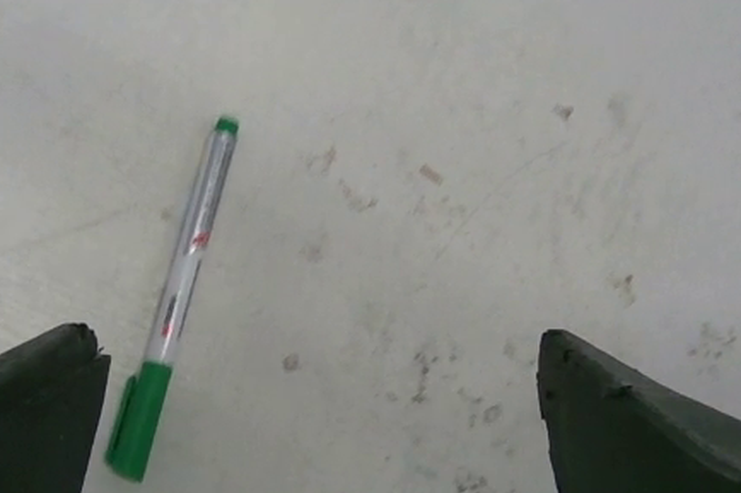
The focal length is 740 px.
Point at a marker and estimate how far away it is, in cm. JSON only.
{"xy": [130, 440], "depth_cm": 26.4}
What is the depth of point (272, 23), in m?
0.322
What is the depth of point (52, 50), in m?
0.280
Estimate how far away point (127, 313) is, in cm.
27.5
